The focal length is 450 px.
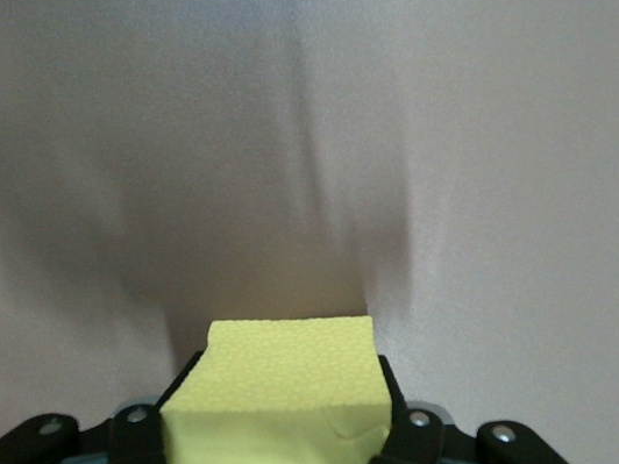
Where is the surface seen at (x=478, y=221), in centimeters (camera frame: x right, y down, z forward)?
(6.3, -0.4, 16.6)

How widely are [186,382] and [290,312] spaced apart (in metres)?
0.047

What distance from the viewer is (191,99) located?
150 mm

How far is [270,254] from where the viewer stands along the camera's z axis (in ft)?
0.537

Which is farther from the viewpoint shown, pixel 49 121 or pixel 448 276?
pixel 448 276

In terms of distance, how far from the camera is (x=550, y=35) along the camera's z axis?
0.501ft

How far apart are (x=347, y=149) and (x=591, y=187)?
0.094 m

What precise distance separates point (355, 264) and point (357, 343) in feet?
0.101

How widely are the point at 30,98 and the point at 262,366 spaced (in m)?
0.115

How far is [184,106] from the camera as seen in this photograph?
15.1 cm

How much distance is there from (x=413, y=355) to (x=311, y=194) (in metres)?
0.075

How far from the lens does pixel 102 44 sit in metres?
0.145

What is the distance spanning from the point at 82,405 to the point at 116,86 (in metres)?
0.118

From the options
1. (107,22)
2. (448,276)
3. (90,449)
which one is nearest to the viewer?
(90,449)

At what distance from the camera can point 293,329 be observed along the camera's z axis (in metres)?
0.159

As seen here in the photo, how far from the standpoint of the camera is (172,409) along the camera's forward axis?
0.120 metres

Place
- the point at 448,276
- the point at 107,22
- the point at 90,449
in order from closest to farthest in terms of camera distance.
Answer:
the point at 90,449 < the point at 107,22 < the point at 448,276

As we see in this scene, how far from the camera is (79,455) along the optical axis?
10.9 cm

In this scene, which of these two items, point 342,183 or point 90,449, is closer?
point 90,449

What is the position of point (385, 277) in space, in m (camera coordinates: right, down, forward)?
(0.028, 0.017, 0.168)

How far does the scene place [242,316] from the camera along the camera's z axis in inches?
6.61

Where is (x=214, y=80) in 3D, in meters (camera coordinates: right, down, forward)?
(-0.032, -0.051, 0.150)

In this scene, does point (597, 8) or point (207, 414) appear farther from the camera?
point (597, 8)
